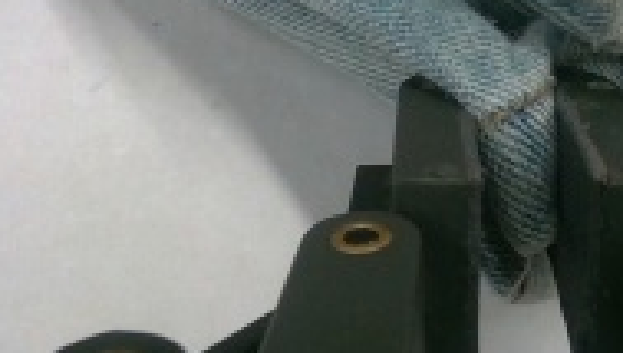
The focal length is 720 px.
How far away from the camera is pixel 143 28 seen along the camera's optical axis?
17.6 centimetres

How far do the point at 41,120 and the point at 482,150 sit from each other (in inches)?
4.39

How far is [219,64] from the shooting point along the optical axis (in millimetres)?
167

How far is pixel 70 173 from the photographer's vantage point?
6.32 inches

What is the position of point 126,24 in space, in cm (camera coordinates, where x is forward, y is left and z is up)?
(17.7, 4.2, 3.6)

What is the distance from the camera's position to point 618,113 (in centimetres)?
8.3

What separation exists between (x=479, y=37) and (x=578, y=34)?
0.013 meters

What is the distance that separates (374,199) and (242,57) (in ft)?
0.271

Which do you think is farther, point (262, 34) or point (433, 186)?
point (262, 34)

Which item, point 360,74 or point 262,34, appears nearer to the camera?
point 360,74

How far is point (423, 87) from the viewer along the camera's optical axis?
0.098 m

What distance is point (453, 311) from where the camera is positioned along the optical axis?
8.0 centimetres

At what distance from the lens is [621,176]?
70 mm

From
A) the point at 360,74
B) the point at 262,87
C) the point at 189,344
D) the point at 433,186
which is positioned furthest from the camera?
the point at 262,87

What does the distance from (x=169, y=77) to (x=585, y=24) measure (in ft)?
0.339

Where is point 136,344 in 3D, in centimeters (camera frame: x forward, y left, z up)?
(6.6, 1.5, -1.4)

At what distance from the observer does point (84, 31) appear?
178 millimetres

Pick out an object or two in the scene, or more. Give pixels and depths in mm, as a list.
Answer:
- jeans (515, 183): 90 mm
